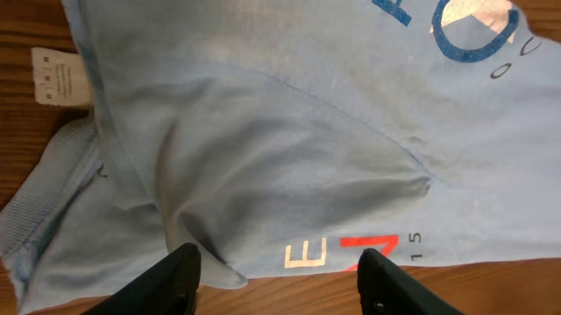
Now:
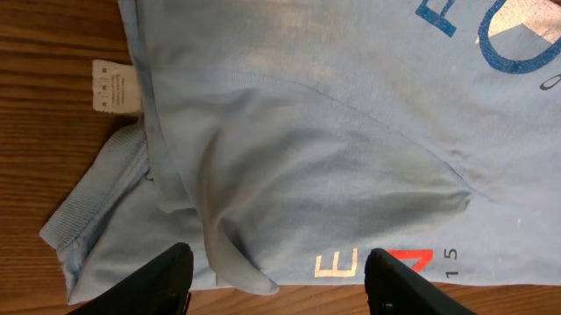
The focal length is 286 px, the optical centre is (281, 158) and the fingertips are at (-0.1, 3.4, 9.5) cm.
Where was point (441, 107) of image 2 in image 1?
[400, 95]
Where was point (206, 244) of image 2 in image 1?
[167, 240]
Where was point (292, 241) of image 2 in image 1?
[258, 233]
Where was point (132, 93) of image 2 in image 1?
[80, 84]
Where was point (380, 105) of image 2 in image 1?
[341, 93]
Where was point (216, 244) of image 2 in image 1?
[177, 239]
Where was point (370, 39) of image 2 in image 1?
[328, 27]
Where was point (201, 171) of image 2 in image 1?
[159, 165]
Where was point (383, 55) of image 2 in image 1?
[341, 43]
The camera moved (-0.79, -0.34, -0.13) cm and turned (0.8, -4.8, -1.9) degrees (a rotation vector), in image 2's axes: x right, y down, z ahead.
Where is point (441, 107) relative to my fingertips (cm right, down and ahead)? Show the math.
Match in image 1: (400, 95)
Lens distortion: small, but the shift is too small to rely on once the turn is undone
Depth ≈ 18.5 cm
Right of the camera = (x − centre x) × depth / focal length = (441 − 281) × 18.5 / 286 = 10.3 cm
Down from the camera = (y − centre y) × depth / focal length = (107 − 158) × 18.5 / 286 = -3.3 cm
Offset = (right, down, depth) − fingertips = (10.3, -3.3, 18.5) − (-0.1, 3.4, 9.5) = (10.4, -6.7, 9.0) cm
Would closing now pinch that exact spot? no
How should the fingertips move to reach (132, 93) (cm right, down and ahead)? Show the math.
Match in image 1: (80, 84)
Lens distortion: small, but the shift is too small to rely on once the turn is undone
Depth ≈ 15.0 cm
Right of the camera = (x − centre x) × depth / focal length = (132 − 281) × 15.0 / 286 = -7.8 cm
Down from the camera = (y − centre y) × depth / focal length = (93 − 158) × 15.0 / 286 = -3.4 cm
Offset = (right, down, depth) − fingertips = (-7.8, -3.4, 15.0) − (-0.1, 3.4, 9.5) = (-7.7, -6.8, 5.5) cm
Would closing now pinch that exact spot? no
